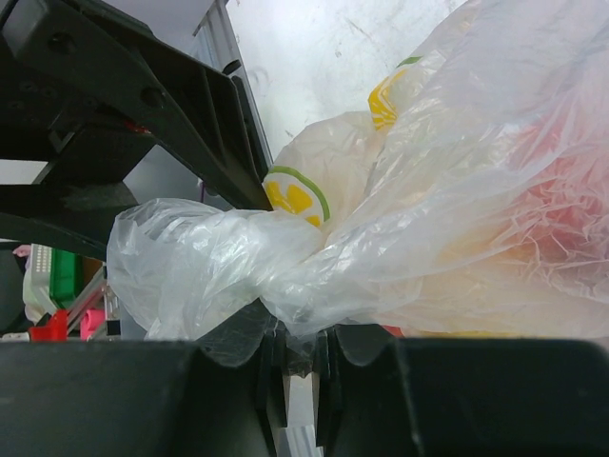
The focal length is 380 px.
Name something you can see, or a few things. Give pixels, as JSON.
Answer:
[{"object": "round slice", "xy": [295, 196]}]

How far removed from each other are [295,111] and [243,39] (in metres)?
0.203

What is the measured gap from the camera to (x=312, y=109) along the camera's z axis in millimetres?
439

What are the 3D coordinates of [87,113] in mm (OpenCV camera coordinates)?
(-99, -52, 170)

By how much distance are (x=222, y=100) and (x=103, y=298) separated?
0.808 metres

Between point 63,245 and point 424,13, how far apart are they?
13.95 inches

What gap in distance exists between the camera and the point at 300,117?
0.453 metres

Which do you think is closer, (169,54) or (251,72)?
(169,54)

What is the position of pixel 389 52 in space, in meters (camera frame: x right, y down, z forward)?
(0.087, -0.174, 0.371)

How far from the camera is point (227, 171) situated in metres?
0.173

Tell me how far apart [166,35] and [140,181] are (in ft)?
0.955

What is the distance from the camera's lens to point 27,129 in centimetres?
17.1

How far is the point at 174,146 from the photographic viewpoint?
158 millimetres

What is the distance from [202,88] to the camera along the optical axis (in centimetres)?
17.7

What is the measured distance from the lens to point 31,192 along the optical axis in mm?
174

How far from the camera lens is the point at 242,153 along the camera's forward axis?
0.639 ft

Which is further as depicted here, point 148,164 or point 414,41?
point 148,164

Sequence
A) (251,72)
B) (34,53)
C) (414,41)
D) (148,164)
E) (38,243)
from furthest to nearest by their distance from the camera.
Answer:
1. (148,164)
2. (251,72)
3. (414,41)
4. (38,243)
5. (34,53)
